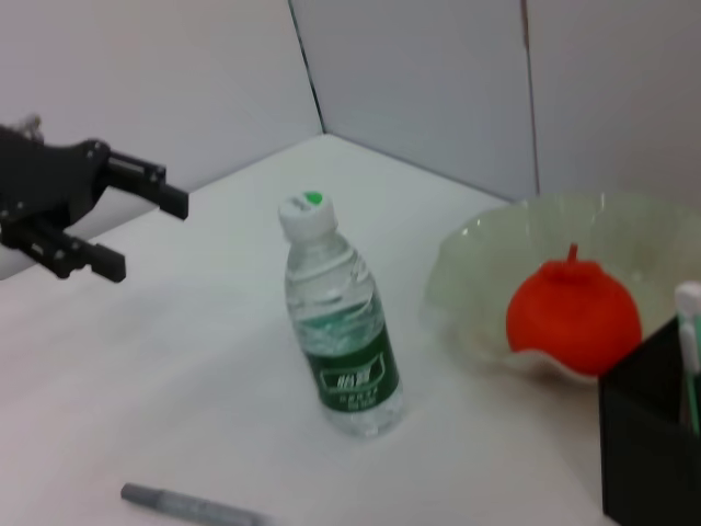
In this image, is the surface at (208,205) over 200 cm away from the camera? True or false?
False
